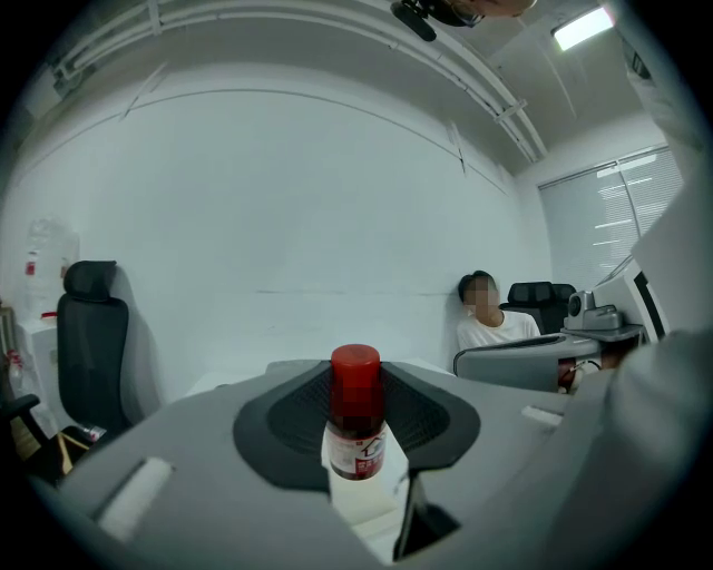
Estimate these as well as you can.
Estimate how far the spot at x=245, y=199 lies from the spot at x=321, y=268 in the physical scene. Use a full sentence.
Answer: Going straight from the spot at x=321, y=268 to the spot at x=245, y=199 covers 40.7 cm.
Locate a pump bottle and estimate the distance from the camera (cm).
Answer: This photo doesn't show any pump bottle.
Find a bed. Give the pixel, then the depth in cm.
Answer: I can't see the bed here.
Where in the image do you see a small bottle, and how far from the camera (in cm)?
Answer: x=357, y=419, 8.9 cm
